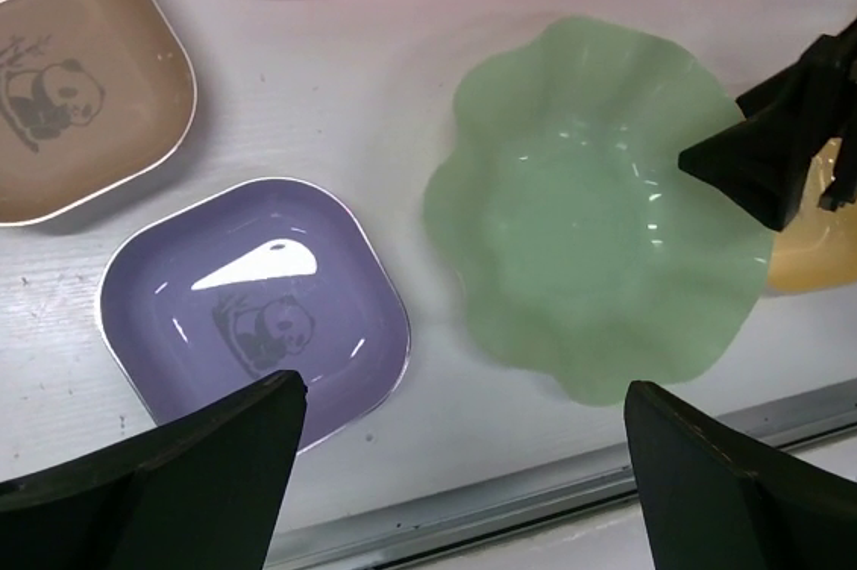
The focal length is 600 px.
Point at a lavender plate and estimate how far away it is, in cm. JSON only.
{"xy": [261, 281], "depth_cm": 35.0}
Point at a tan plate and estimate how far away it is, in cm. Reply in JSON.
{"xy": [96, 72], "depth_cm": 32.3}
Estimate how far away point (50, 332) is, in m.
0.321
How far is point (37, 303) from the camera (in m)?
0.319
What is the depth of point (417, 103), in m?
0.376
